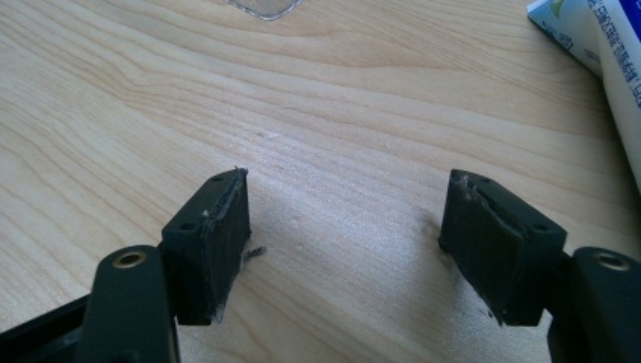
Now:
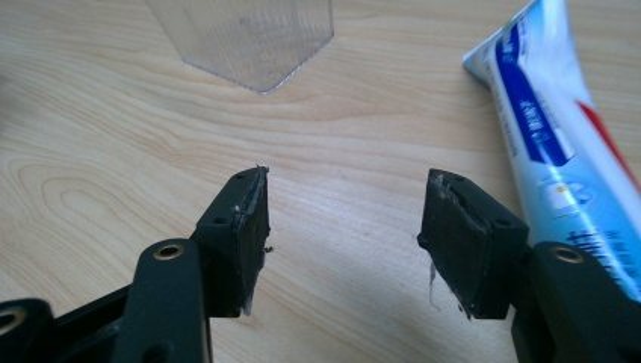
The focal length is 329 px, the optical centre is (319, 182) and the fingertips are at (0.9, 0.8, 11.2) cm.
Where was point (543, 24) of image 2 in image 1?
out of view
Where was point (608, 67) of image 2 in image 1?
out of view
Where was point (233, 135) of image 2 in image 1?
[223, 72]
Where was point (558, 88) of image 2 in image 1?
out of view
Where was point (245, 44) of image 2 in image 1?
out of view
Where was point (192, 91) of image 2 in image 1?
[160, 3]
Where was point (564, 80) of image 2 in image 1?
out of view
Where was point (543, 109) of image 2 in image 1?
out of view
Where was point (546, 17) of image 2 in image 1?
out of view
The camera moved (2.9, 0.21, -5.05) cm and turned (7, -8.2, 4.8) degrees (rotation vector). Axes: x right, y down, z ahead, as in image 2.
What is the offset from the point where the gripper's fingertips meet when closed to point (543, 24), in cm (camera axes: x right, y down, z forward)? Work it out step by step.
Match in image 1: out of view, so can't triangulate
Depth by eye ~ 15.2 cm
Right of the camera ~ 10.5 cm
Down from the camera ~ -7.4 cm
From the fingertips = (right, down, depth) - fingertips = (10.5, -7.4, 15.2) - (0.9, 0.8, 11.2) = (9.6, -8.2, 4.0) cm
Between the fingers? no
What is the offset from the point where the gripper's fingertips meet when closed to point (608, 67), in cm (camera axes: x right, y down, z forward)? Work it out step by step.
Match in image 1: out of view, so can't triangulate
Depth by eye ~ 18.3 cm
Right of the camera ~ 16.3 cm
Down from the camera ~ -6.5 cm
From the fingertips = (right, down, depth) - fingertips = (16.3, -6.5, 18.3) - (0.9, 0.8, 11.2) = (15.4, -7.3, 7.1) cm
Between the fingers? no
